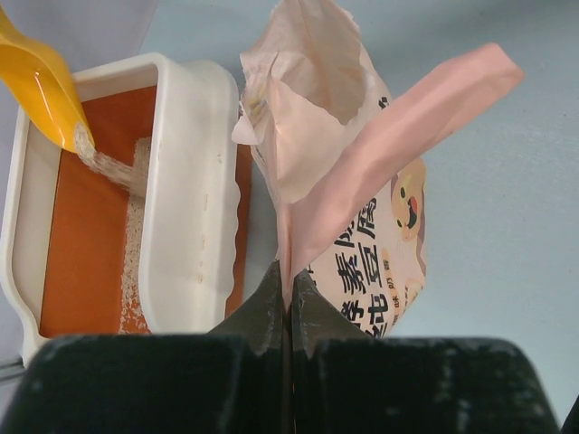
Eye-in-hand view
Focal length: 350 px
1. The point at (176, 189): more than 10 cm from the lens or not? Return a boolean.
True
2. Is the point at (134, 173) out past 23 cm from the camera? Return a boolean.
True
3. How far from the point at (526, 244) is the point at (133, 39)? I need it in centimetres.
63.9 cm.
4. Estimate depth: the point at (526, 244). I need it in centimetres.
32.5 cm.
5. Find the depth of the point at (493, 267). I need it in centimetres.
33.4 cm.
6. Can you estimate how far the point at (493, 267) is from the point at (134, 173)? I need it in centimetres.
49.5 cm.
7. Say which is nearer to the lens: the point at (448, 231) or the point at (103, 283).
The point at (448, 231).
